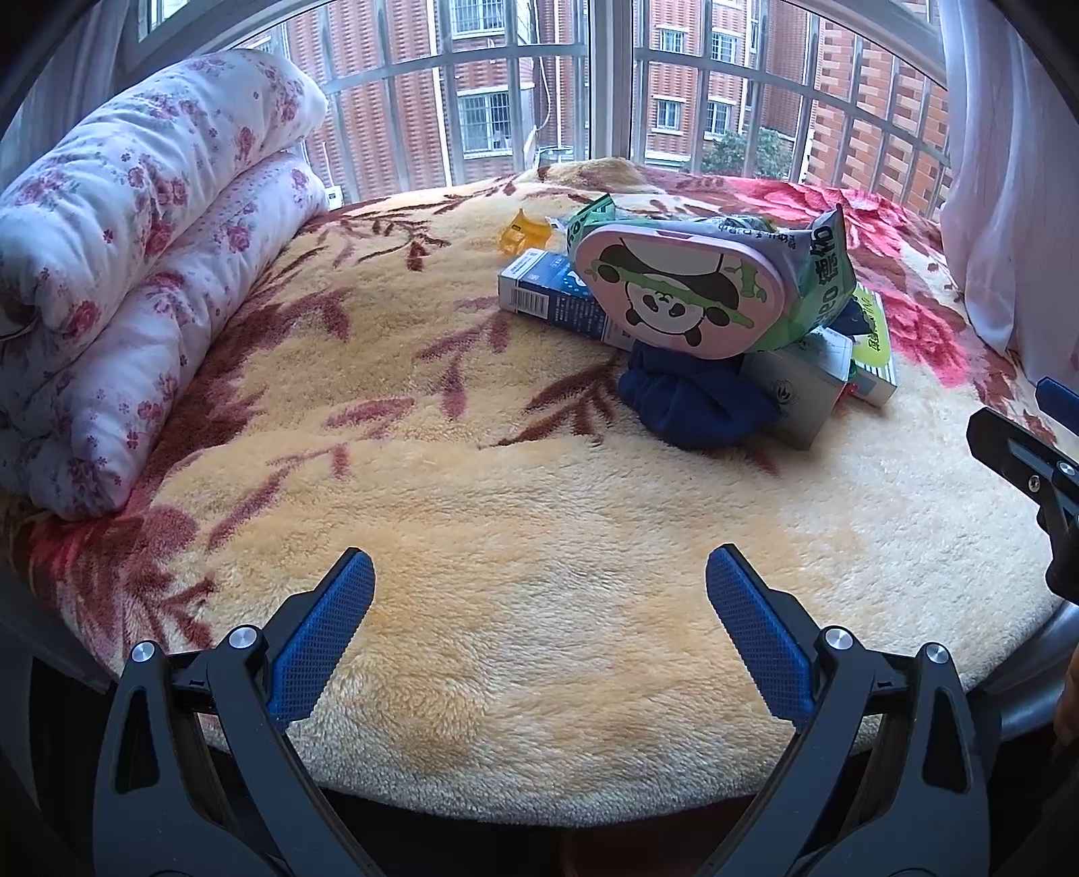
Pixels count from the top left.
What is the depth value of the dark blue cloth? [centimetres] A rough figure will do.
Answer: Roughly 21 cm.
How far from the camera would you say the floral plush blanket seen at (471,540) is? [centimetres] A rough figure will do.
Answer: Roughly 17 cm.
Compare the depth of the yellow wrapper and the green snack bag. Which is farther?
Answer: The yellow wrapper.
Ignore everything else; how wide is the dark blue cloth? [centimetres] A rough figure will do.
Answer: Roughly 5 cm.
